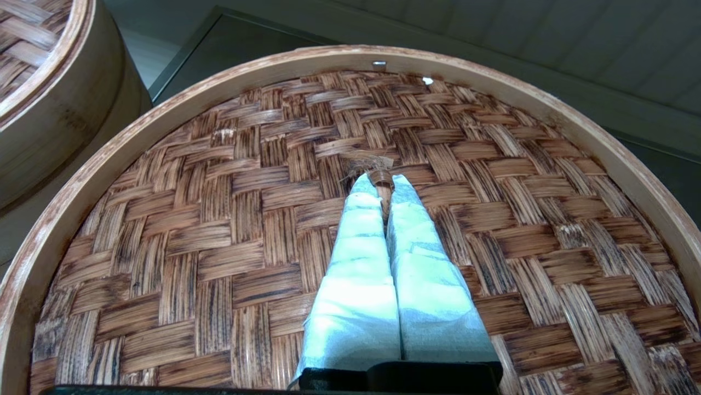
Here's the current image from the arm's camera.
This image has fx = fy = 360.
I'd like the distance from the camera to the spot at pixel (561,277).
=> ~139 millimetres
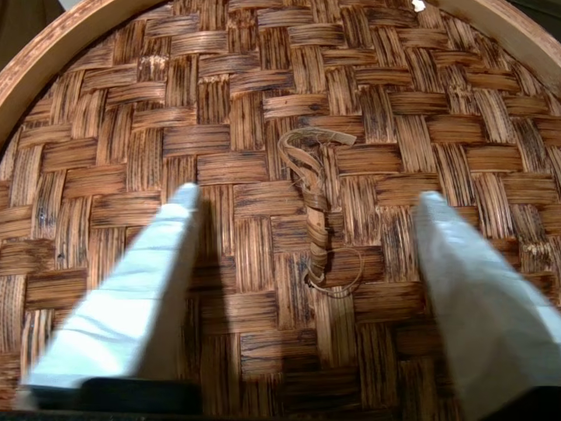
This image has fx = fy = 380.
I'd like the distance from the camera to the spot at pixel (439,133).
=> ~148 millimetres
